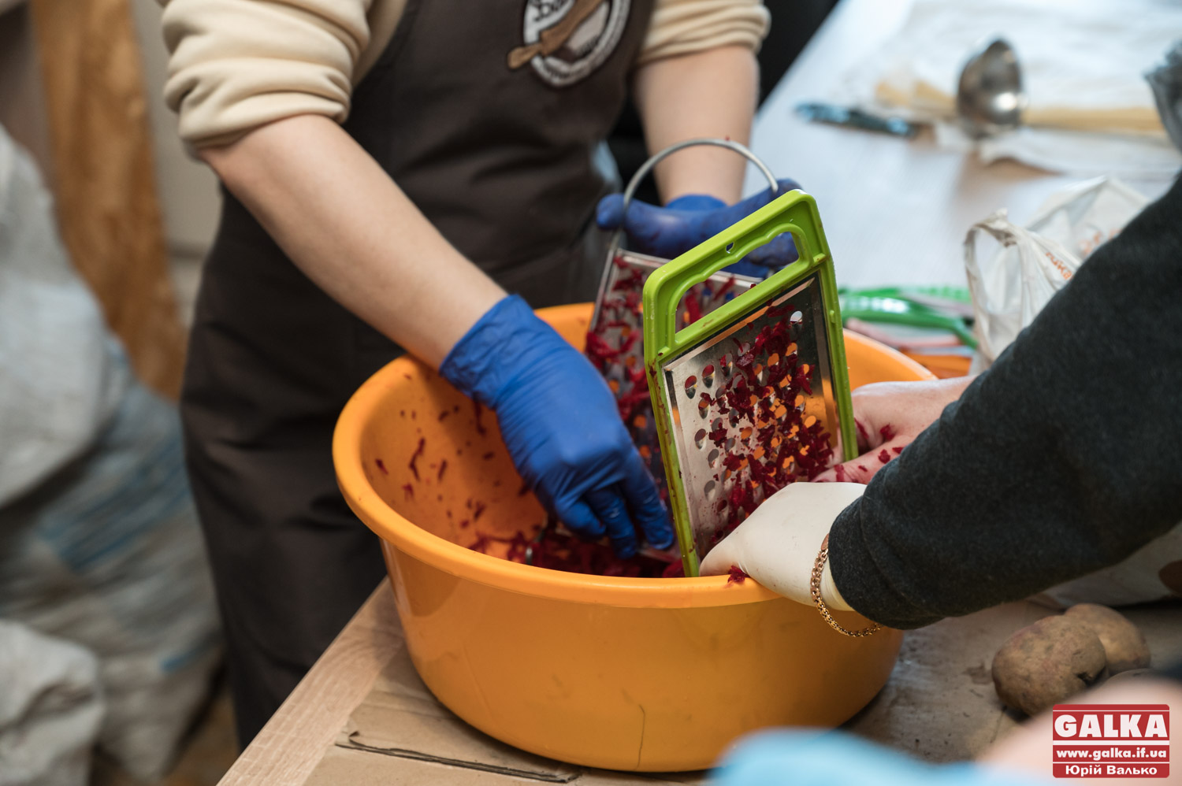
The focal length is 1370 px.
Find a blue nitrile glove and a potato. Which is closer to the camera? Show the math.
Blue nitrile glove: pixel (560, 426), depth ~ 97.8 cm
Potato: pixel (1046, 663), depth ~ 84.2 cm
Compare the depths: 84.2 < 97.8
Closer to the camera: potato
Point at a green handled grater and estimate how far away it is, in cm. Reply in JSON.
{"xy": [746, 375], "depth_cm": 88.2}
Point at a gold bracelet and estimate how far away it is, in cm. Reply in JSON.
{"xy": [822, 603], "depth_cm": 77.8}
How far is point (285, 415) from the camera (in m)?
1.28
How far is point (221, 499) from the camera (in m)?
1.33
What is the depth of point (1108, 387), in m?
0.64
